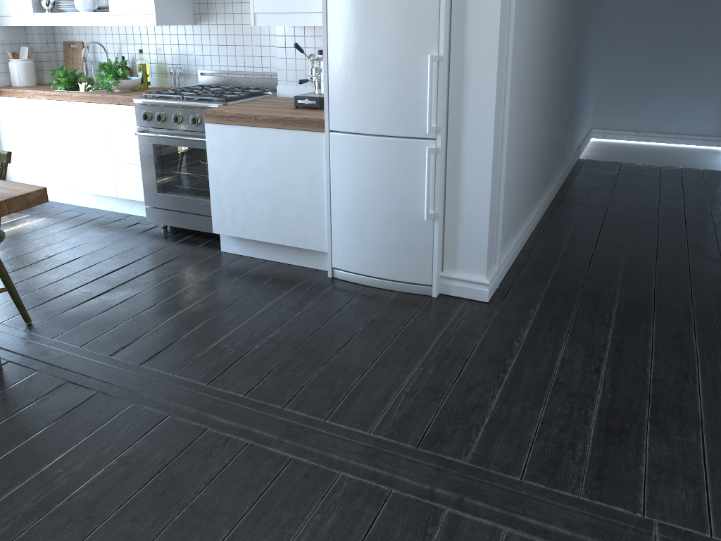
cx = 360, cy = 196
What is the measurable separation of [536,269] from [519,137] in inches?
29.6

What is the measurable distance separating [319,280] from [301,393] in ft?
3.47

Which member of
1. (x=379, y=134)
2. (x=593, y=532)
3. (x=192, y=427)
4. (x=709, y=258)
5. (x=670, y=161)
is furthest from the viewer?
(x=670, y=161)

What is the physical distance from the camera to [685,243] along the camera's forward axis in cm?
389

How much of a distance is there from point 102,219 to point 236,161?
153 cm

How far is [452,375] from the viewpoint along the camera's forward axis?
8.11ft

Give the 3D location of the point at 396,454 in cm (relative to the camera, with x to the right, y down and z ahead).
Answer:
(12, 84, 202)

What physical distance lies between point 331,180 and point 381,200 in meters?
0.30

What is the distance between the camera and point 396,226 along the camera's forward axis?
3130 millimetres

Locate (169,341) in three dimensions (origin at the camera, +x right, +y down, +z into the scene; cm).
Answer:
(-85, 64, 274)

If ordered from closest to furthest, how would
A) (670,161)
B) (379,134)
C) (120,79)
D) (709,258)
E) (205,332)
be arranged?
1. (205,332)
2. (379,134)
3. (709,258)
4. (120,79)
5. (670,161)

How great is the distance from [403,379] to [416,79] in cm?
135

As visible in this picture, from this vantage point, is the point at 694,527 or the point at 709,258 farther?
the point at 709,258

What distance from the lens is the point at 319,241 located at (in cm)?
339

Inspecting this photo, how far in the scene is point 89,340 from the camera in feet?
9.06

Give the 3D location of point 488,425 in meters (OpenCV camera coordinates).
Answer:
(0.45, 0.80, 2.17)

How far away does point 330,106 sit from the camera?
10.3 feet

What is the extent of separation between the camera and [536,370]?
8.22 feet

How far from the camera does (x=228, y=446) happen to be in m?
2.07

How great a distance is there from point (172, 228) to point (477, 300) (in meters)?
2.20

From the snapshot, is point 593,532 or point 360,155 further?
point 360,155

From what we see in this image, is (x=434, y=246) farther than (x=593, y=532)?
Yes

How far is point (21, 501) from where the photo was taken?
184 cm
